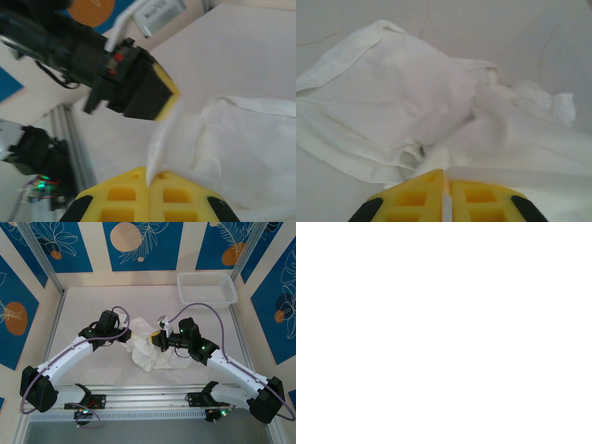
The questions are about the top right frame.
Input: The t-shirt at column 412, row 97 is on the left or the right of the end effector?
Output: Left
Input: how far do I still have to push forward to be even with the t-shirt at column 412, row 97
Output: About 7.3 inches
